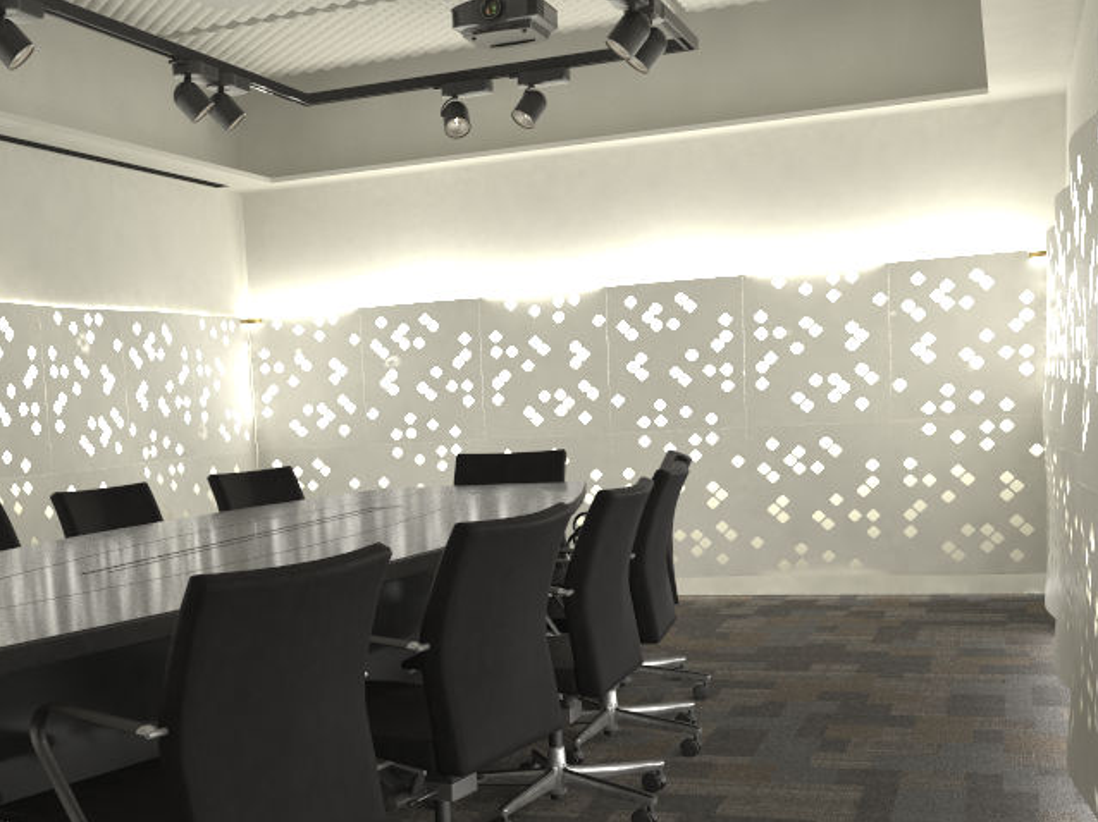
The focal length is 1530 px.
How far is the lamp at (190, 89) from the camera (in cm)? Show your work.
Endpoints: (183, 58), (196, 123)
Physical span ≈ 21.2 cm
Apparent span = √((196 − 183)² + (123 − 58)²) = 66 px
Depth = focal length × physical span / apparent span = 1530 × 21.2 / 66 = 491.5 cm
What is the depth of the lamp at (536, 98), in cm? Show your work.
Endpoints: (567, 68), (521, 128)
Physical span ≈ 26.3 cm
Apparent span = √((567 − 521)² + (128 − 68)²) = 76 px
Depth = focal length × physical span / apparent span = 1530 × 26.3 / 76 = 529.5 cm
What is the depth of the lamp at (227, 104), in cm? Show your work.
Endpoints: (217, 81), (243, 119)
Physical span ≈ 15.3 cm
Apparent span = √((243 − 217)² + (119 − 81)²) = 46 px
Depth = focal length × physical span / apparent span = 1530 × 15.3 / 46 = 508.9 cm
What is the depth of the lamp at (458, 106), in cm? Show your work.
Endpoints: (459, 80), (459, 138)
Physical span ≈ 20.6 cm
Apparent span = 138 − 80 = 58 px
Depth = focal length × physical span / apparent span = 1530 × 20.6 / 58 = 543.4 cm
